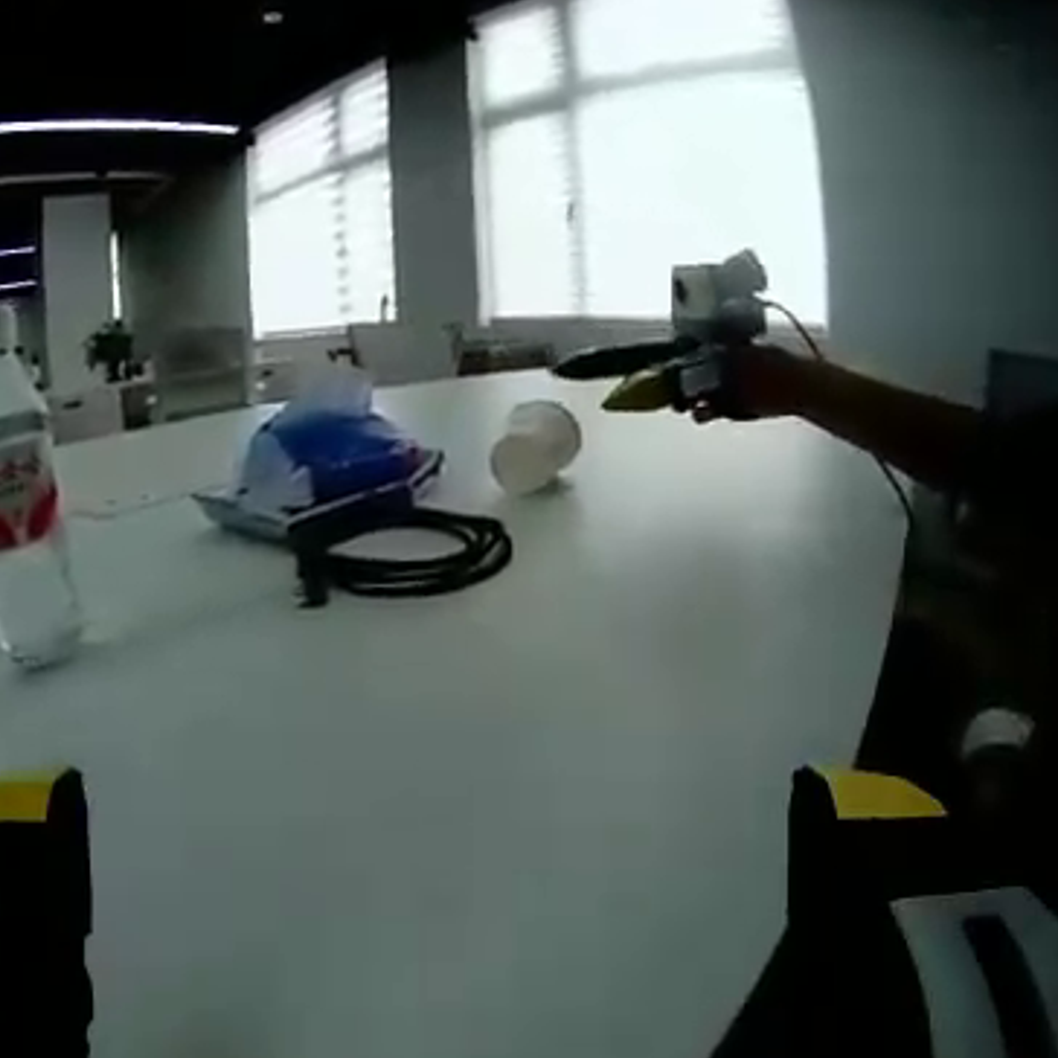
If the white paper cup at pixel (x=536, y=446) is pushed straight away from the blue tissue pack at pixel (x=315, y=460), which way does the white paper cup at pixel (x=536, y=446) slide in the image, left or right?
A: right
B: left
A: right
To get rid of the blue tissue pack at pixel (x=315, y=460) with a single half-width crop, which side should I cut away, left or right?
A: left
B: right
A: left
